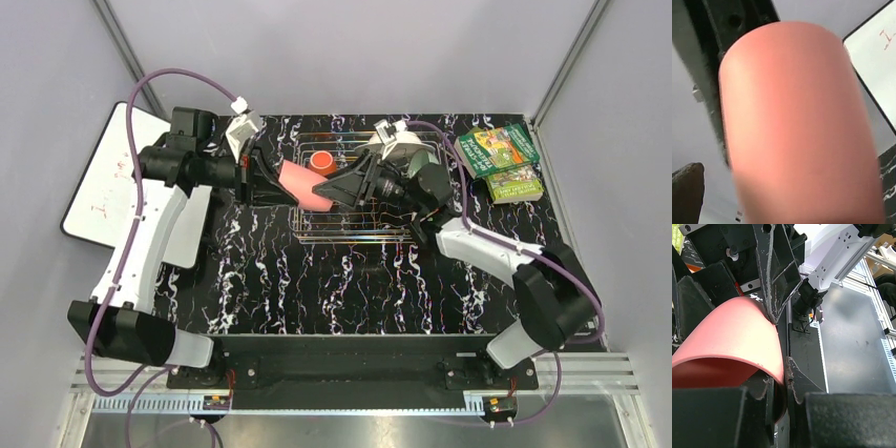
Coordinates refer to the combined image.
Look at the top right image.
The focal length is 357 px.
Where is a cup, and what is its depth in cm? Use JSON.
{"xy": [798, 142], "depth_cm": 13.9}
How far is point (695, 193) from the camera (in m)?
0.137
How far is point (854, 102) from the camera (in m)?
0.159
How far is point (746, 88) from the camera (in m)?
0.162
